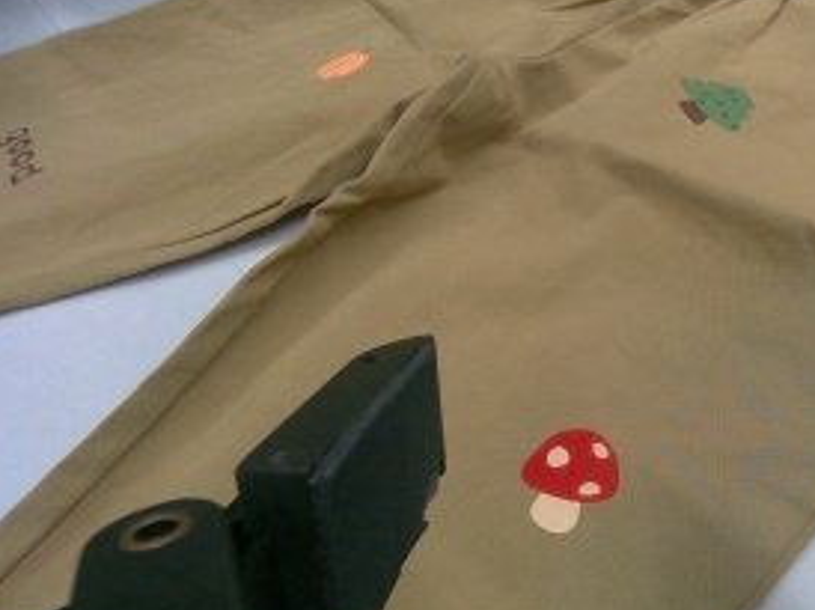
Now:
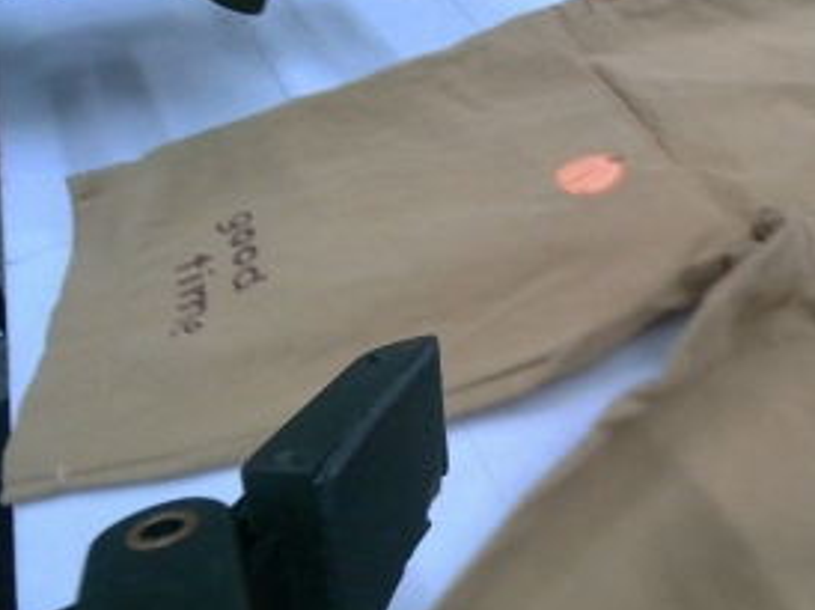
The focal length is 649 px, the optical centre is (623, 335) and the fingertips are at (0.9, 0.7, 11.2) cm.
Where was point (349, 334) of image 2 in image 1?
[122, 201]
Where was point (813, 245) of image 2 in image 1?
[508, 82]
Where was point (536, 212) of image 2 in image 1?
[294, 97]
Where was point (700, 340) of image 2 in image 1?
[397, 146]
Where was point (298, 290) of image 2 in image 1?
[73, 174]
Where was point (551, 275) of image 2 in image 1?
[304, 139]
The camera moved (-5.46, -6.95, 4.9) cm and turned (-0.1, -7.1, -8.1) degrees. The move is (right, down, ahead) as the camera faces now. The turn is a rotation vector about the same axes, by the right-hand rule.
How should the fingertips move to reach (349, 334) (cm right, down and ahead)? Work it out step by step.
Match in image 1: (122, 201)
Lens distortion: small
Corrected for the turn = (122, 201) rotated by (0.1, 7.1, 8.1) degrees = (261, 152)
Parallax in y = 152 - 334 = -182 px
Pixels from centre = 152 - 335 = -183 px
Depth = (focal length · move down - pixels from centre · move ahead) / parallax = (649 · (-6.95) - (-183) · 4.9) / (-182) = (-4510.55 - (-896.7)) / (-182) = -3613.85 / (-182) = 19.9 cm
Right of the camera = (x - centre x) · depth / focal length = (349 - 623) · 19.9 / 649 = -8.4 cm
Down from the camera = (y - centre y) · depth / focal length = (334 - 335) · 19.9 / 649 = 0.0 cm
From the fingertips = (right, down, depth) - fingertips = (-8.4, 0.0, 19.9) - (0.9, 0.7, 11.2) = (-9.3, -0.7, 8.7) cm
Between the fingers? no
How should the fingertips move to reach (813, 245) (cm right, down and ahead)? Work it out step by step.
Match in image 1: (508, 82)
Lens distortion: small
Corrected for the turn = (508, 82) rotated by (0.1, 7.1, 8.1) degrees = (626, 76)
Parallax in x = 626 - 813 = -187 px
Pixels from centre = 626 - 623 = 3 px
Depth = (focal length · move right - pixels from centre · move ahead) / parallax = (649 · (-5.46) - 3 · 4.9) / (-187) = (-3543.54 - 14.7) / (-187) = -3558.24 / (-187) = 19.0 cm
Right of the camera = (x - centre x) · depth / focal length = (813 - 623) · 19.0 / 649 = 5.6 cm
Down from the camera = (y - centre y) · depth / focal length = (245 - 335) · 19.0 / 649 = -2.6 cm
From the fingertips = (right, down, depth) - fingertips = (5.6, -2.6, 19.0) - (0.9, 0.7, 11.2) = (4.7, -3.3, 7.8) cm
Between the fingers? no
